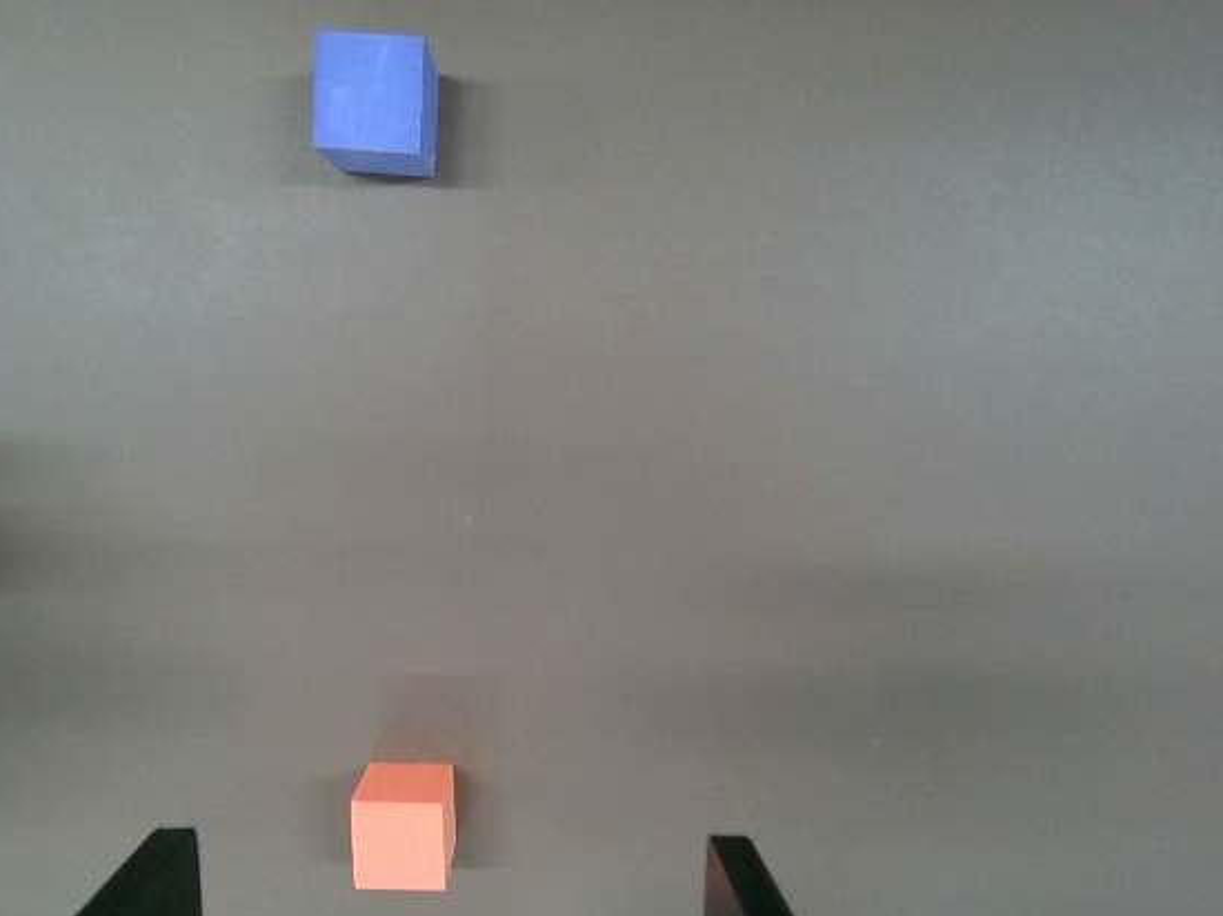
Prompt: Can you tell me if the orange block at 401,812 is too wide for a gripper that opens to 10 cm?
Options: Yes | No
Response: No

Prompt: Which direction must the orange block at 401,812 be moved, horizontally, to be centred in the photograph?
Options: right | left
Response: right

